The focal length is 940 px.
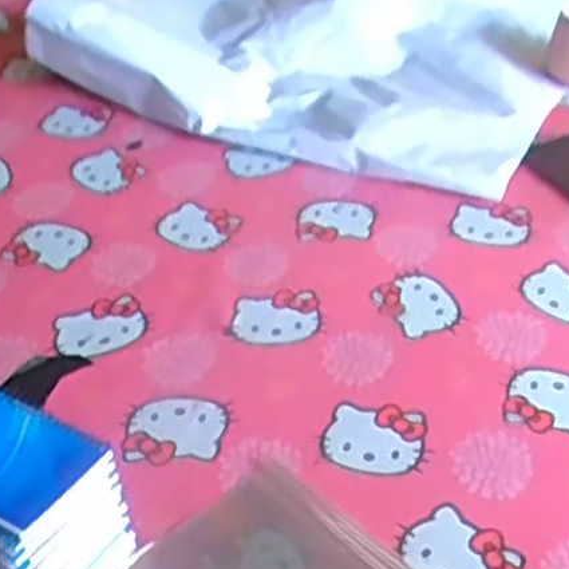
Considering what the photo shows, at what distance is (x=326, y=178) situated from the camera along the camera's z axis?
3.457ft

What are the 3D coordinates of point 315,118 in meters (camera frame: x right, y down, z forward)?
(0.036, -0.195, 1.117)

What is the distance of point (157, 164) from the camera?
108.8 cm

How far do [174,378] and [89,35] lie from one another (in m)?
0.523

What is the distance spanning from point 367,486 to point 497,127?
0.530 meters

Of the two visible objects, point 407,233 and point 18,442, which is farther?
point 407,233

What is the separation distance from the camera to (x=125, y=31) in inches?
46.41

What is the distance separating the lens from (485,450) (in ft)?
2.415

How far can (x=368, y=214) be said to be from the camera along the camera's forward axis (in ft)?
3.253

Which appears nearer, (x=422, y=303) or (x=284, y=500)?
(x=284, y=500)

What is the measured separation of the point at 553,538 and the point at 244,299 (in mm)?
357

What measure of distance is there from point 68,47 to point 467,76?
0.495 metres

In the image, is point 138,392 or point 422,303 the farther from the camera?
point 422,303

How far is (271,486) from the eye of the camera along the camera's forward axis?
703mm

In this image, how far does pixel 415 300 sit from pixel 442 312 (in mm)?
30

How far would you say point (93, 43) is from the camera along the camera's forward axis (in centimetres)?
111.8

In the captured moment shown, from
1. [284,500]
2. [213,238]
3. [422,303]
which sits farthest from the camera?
[213,238]

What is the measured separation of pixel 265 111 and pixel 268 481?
55.1 cm

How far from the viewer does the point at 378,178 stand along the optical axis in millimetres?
1046

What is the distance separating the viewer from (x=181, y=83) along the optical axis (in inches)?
44.85

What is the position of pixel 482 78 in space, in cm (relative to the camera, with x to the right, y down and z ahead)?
(25.1, -26.0, 119.6)

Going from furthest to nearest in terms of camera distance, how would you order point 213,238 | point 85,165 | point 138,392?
point 85,165 > point 213,238 > point 138,392

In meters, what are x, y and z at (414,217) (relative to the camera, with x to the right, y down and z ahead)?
(0.138, -0.071, 1.000)
